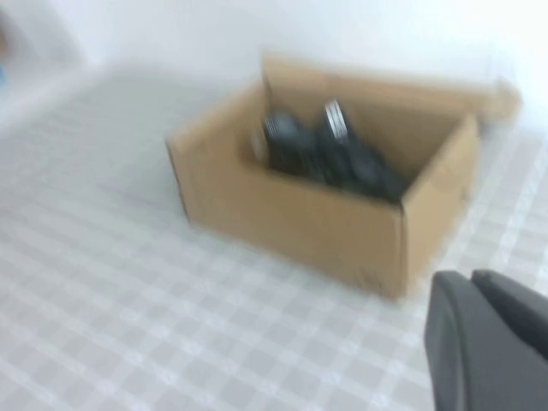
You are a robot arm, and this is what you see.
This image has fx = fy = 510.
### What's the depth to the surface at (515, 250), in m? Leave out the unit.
0.606

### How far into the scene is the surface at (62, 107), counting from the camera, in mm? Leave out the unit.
1062

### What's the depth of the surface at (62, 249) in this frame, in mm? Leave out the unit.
696

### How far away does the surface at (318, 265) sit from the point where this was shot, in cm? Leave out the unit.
61.0

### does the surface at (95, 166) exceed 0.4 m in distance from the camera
yes

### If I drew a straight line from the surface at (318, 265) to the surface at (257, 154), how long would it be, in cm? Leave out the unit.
27.4

